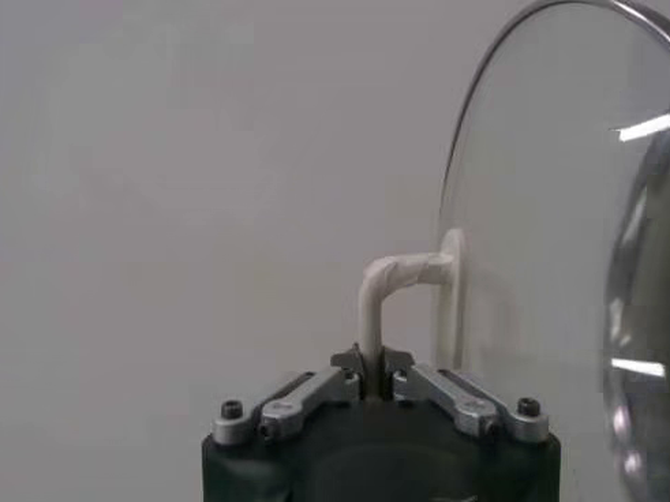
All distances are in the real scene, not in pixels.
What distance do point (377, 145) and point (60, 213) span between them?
390 mm

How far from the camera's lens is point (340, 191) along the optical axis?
1.737ft

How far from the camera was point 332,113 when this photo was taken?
0.543 m

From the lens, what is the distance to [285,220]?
1.725ft

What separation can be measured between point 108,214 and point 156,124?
124 millimetres

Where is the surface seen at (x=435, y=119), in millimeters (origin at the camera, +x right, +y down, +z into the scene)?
(121, -158, 535)

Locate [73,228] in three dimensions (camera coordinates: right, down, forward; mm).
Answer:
(-314, -27, 543)

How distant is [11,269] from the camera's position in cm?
54.2

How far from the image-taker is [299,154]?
0.537 metres

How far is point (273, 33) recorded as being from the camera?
0.555 m

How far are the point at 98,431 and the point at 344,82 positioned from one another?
50.3 centimetres

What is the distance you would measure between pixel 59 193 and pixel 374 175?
38.1 centimetres

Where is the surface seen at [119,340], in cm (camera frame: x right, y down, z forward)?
(-25.1, 10.4, 52.4)

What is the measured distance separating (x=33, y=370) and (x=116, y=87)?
352 mm

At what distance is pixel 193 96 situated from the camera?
557 millimetres

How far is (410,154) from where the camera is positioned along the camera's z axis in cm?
53.3

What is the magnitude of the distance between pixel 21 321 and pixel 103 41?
1.159ft

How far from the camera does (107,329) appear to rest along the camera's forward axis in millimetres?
527
